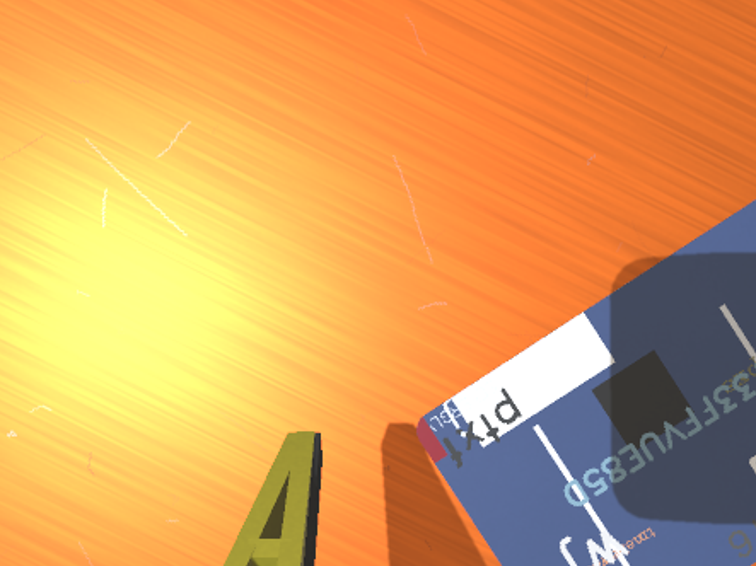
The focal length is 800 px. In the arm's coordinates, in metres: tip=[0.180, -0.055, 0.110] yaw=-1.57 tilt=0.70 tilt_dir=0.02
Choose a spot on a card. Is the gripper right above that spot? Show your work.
Card: pixel (690, 413)
Going straight down, the gripper lands at: (518, 421)
Offset right in the image ≈ 0.030 m
Offset up in the image ≈ 0.001 m
Image right, in the arm's axes = (cos(yaw), sin(yaw)) = (cos(-1.57), sin(-1.57)) = (0.001, -1.000)
Image up, in the arm's axes = (-sin(yaw), cos(yaw)) = (1.000, 0.001)
Move = offset right × image right + offset up × image up = 0.030 × (0.001, -1.000) + 0.001 × (1.000, 0.001) = (0.001, -0.030) m
New position = tip + move = (0.180, -0.055) + (0.001, -0.030) = (0.181, -0.085) m
Distance to move = √(0.001² + (-0.030)²) = 0.030 m
Lined up (within 0.02 m)? 0.030 ≥ 0.02, so no
